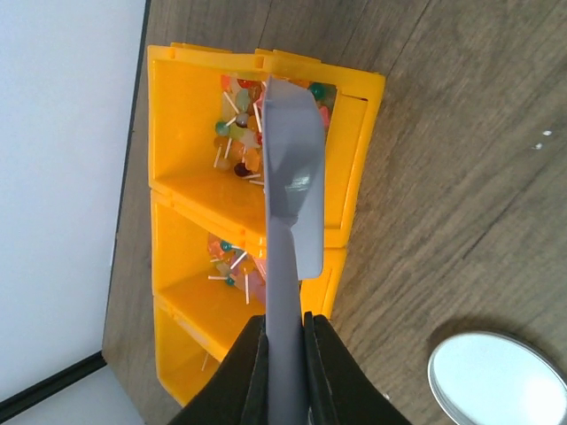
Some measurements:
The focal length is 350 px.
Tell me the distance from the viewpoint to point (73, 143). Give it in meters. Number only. 0.453
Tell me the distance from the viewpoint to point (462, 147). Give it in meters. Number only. 0.218
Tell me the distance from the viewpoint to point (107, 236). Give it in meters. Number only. 0.598
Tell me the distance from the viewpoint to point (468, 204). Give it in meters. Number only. 0.224
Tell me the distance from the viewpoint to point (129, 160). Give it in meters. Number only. 0.489
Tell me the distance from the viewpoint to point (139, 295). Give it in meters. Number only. 0.568
